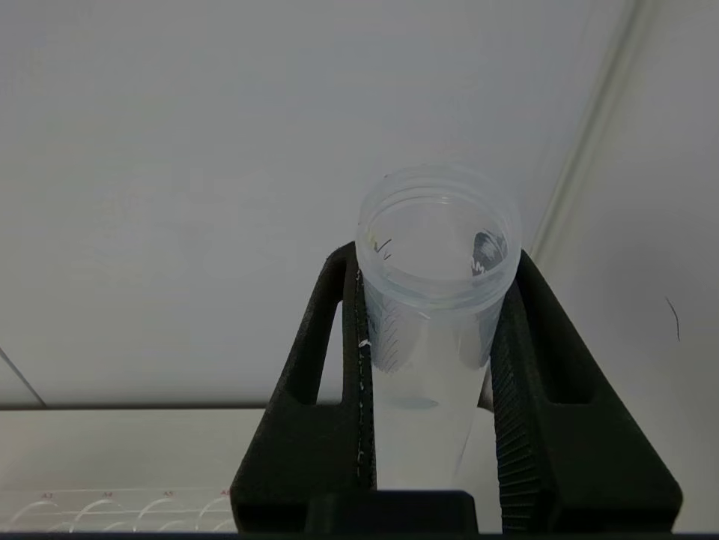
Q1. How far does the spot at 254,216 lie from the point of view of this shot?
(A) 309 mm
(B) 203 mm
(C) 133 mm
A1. A

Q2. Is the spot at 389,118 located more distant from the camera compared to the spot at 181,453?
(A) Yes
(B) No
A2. B

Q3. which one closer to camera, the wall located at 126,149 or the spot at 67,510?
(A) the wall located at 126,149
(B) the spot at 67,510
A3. A

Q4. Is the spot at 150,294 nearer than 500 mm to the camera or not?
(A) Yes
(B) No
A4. A

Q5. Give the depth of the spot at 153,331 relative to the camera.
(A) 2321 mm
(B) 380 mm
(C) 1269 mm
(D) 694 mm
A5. B

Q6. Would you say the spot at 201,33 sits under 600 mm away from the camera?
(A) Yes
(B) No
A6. A

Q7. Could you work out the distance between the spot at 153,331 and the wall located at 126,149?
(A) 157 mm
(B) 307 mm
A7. A

